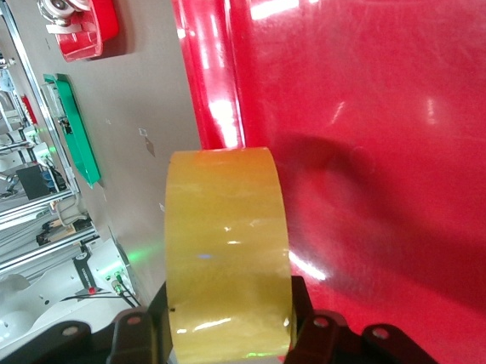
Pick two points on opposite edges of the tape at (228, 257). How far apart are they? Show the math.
Actual span ≈ 4.8 cm
Edge pixels: (166, 262), (288, 250)
Span in the image = √((288 − 166)² + (262 − 250)²) = 123 px
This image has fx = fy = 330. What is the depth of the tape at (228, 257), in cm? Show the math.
Depth = focal length × actual span / span in the image = 330 × 4.8 / 123 = 12.9 cm
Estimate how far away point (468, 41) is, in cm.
11.8
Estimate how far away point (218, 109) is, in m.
0.247
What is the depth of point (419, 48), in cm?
13.2
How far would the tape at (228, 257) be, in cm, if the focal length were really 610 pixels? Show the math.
Depth = focal length × actual span / span in the image = 610 × 4.8 / 123 = 23.8 cm
